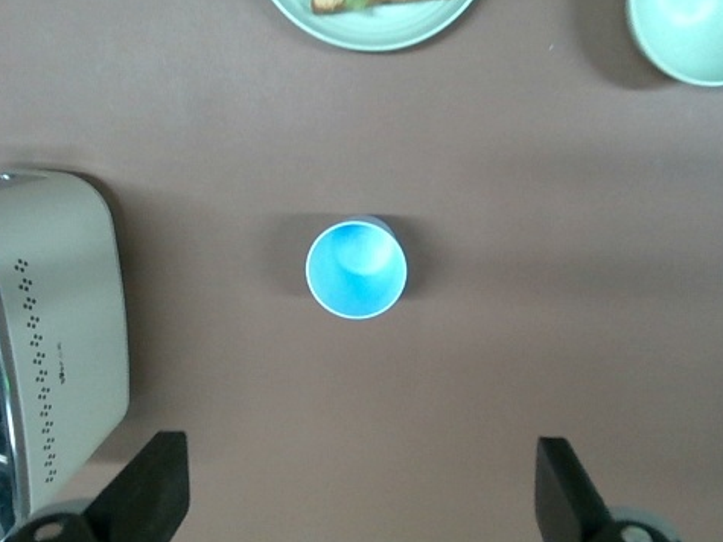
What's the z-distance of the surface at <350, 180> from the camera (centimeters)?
About 51.6 centimetres
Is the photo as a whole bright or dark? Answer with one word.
Bright
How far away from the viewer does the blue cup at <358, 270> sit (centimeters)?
About 53.5 centimetres
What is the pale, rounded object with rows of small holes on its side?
It looks like a toaster.
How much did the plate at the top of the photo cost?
Can't tell from the photo.
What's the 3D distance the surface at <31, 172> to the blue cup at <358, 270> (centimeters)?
About 28.3 centimetres
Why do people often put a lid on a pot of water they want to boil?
A lid keeps the heat in, so the water boils sooner.
